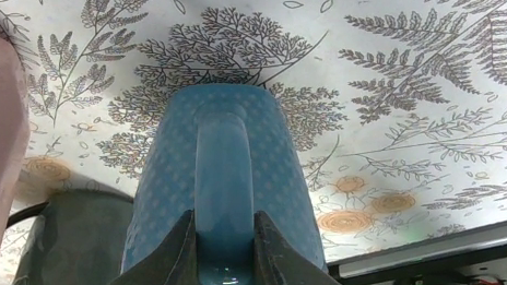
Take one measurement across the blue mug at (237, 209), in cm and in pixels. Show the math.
Actual size: about 6.7 cm
Edges: (126, 240), (306, 191)
Apparent size = sqrt((306 - 126)^2 + (240 - 191)^2) = 187 px
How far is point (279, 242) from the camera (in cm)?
11.1
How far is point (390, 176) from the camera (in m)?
0.276
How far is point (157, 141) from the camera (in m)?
0.190
